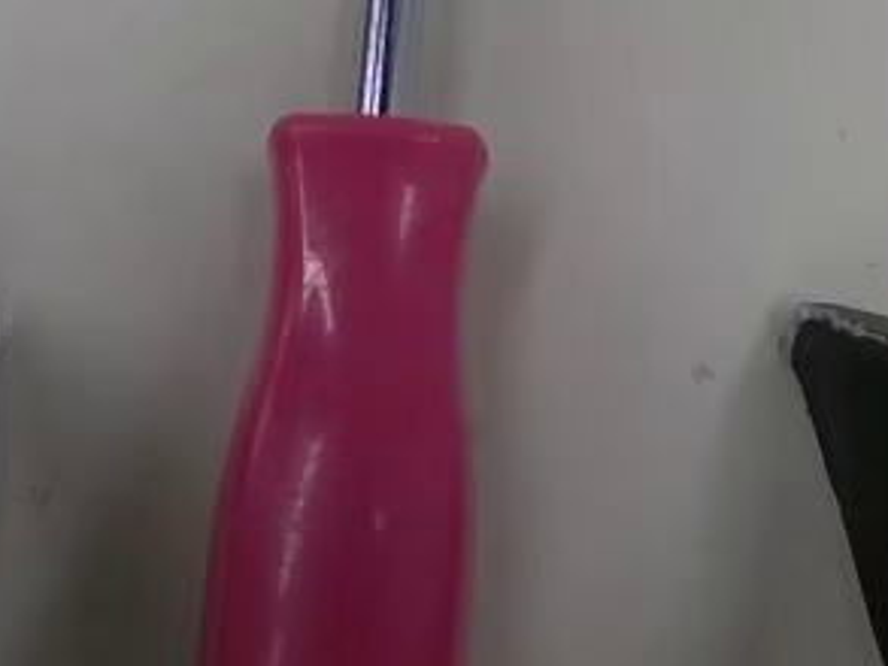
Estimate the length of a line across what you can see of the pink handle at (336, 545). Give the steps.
True span ~ 1.9 cm
Endpoints: (214, 535), (468, 556)
Span in pixels = sqrt((468 - 214)**2 + (556 - 535)**2) = 255 px
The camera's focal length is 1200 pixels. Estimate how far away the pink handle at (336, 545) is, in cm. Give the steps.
Distance from the camera = focal length * true span / span in pixels = 1200 * 1.9 / 255 = 8.9 cm
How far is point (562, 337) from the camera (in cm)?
10.4
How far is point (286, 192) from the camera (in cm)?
9.3
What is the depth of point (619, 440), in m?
0.102
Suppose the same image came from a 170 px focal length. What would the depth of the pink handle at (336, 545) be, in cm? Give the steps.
Distance from the camera = focal length * true span / span in pixels = 170 * 1.9 / 255 = 1.3 cm
